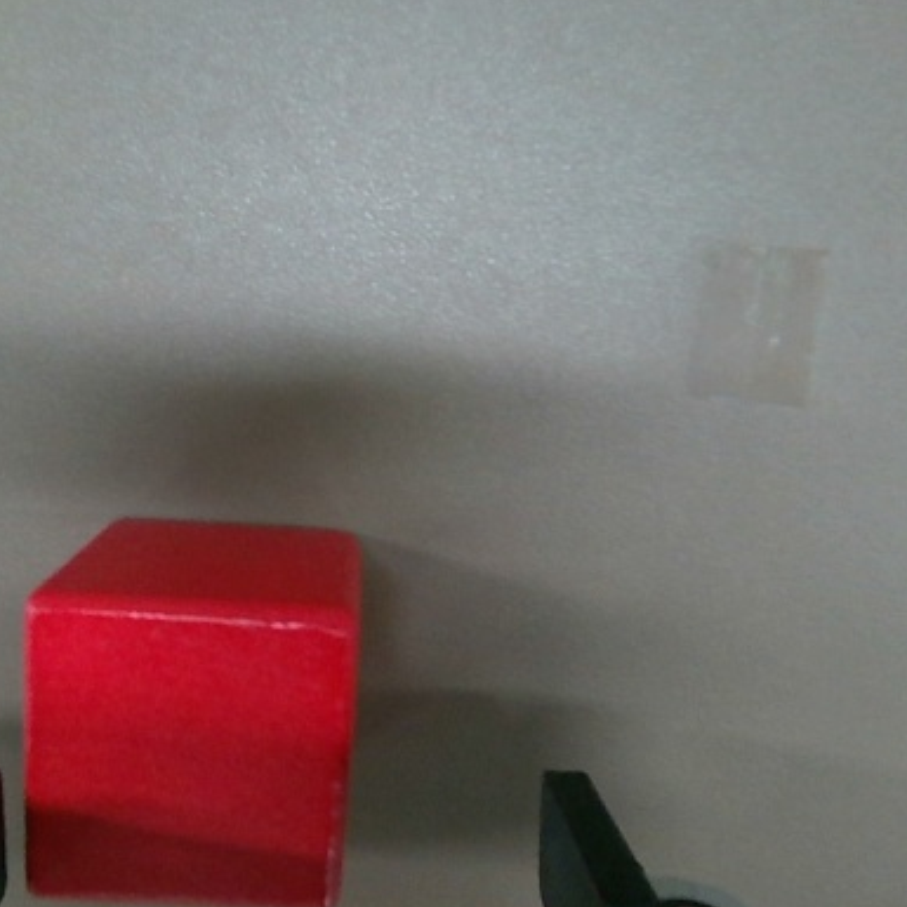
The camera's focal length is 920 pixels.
Lateral offset, tool tip to the red block seen at (192, 745)? Tell me briefly. Answer: Roughly 11 mm left for the red block seen at (192, 745).
Seen from my wrist camera, is the red block seen at (192, 745) above or below my line, and how far? Tell me briefly. Answer: Looks like 19 mm up.
